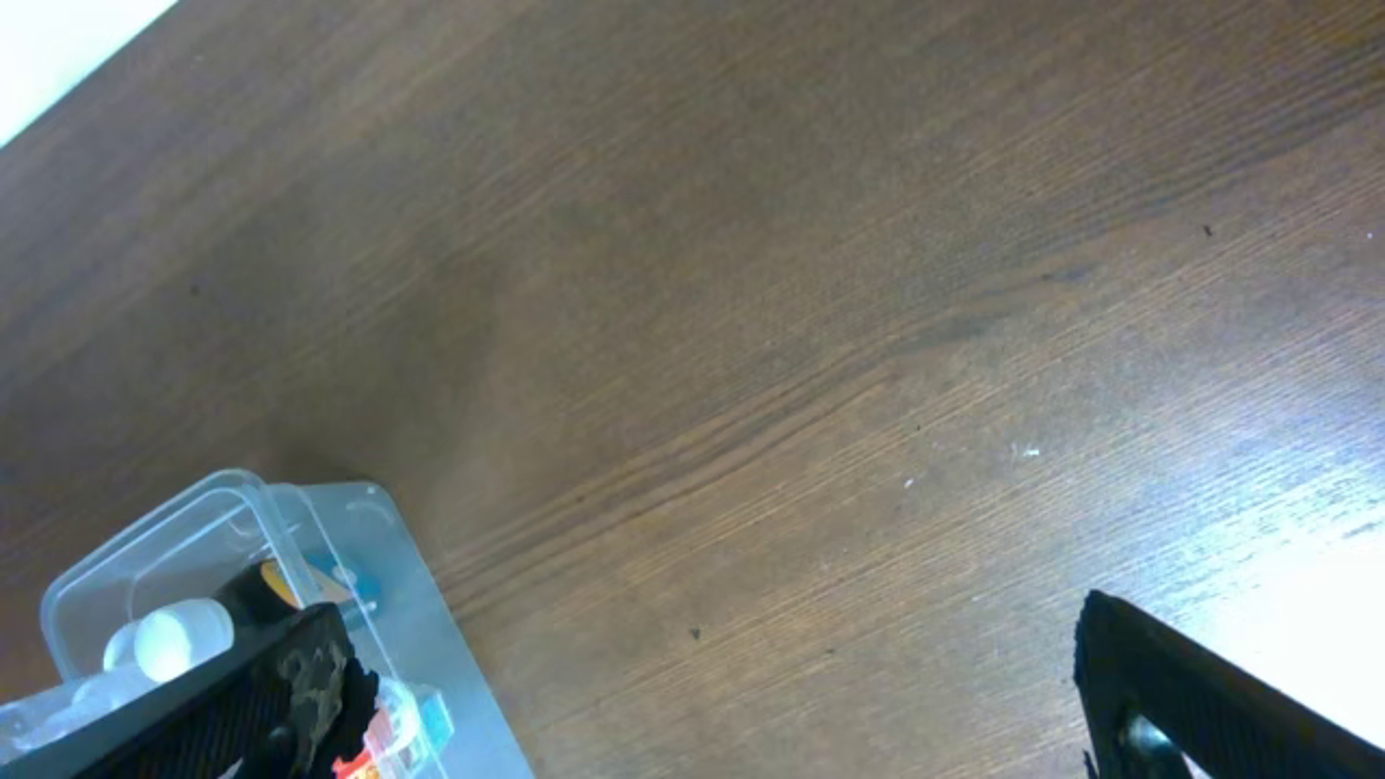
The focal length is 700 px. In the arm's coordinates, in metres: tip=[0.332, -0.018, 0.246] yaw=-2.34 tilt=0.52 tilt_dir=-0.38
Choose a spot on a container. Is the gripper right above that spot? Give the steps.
Container: at (325, 529)
Spot straight below the gripper: (797, 483)
Gap right in the picture ≈ -0.212 m
Gap up in the picture ≈ -0.021 m
Picture right, in the arm's axes = (cos(yaw), sin(yaw)) = (cos(-2.34), sin(-2.34)) = (-0.696, -0.718)
Picture up, in the arm's axes = (-sin(yaw), cos(yaw)) = (0.718, -0.696)
Move = gap right × picture right + gap up × picture up = -0.212 × (-0.696, -0.718) + (-0.021) × (0.718, -0.696) = (0.132, 0.167) m
Target = tip + move = (0.332, -0.018) + (0.132, 0.167) = (0.464, 0.149) m
Length of the move = √(0.132² + 0.167²) = 0.213 m
Lined up (within 0.02 m)? 0.213 ≥ 0.02, so no
